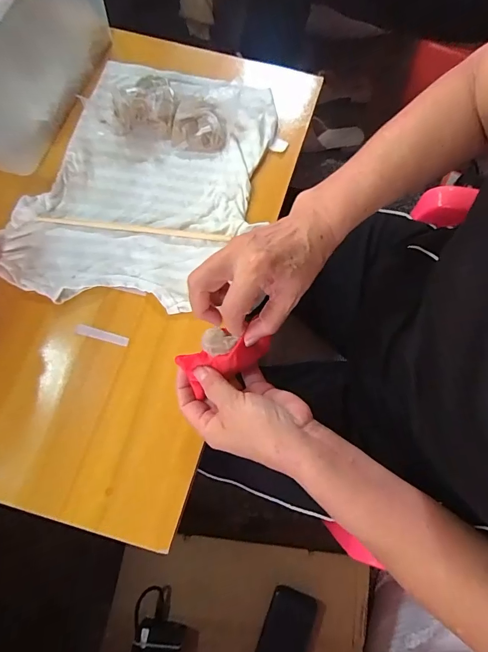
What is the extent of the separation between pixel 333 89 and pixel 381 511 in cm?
117.2

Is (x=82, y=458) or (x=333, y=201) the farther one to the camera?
(x=82, y=458)

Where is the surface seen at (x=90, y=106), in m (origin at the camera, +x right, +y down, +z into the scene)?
(-0.188, -0.274, 0.505)

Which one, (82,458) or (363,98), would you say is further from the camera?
(363,98)

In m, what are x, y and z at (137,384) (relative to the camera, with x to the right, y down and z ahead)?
(-0.111, 0.063, 0.415)

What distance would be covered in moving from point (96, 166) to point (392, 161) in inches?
14.05

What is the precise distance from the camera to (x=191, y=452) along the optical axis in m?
0.39

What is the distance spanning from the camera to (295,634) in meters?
0.59

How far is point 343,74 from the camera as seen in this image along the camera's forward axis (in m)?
1.07

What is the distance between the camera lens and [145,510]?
37.2cm

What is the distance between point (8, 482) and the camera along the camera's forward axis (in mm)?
394

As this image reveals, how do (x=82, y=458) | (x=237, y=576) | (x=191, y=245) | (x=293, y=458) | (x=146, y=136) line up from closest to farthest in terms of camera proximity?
1. (x=293, y=458)
2. (x=82, y=458)
3. (x=191, y=245)
4. (x=146, y=136)
5. (x=237, y=576)

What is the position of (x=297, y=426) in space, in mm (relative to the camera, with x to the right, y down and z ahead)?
(43, 80, 293)

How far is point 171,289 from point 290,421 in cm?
21.6

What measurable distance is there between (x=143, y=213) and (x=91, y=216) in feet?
0.20

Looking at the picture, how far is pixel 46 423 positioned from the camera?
16.25 inches

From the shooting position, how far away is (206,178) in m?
0.47

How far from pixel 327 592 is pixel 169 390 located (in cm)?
47.3

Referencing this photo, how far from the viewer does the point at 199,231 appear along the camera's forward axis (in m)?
0.45

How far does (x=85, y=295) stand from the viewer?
443 millimetres

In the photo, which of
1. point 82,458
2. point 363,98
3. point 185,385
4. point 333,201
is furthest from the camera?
point 363,98

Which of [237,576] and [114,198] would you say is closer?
[114,198]

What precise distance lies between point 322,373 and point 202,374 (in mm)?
208
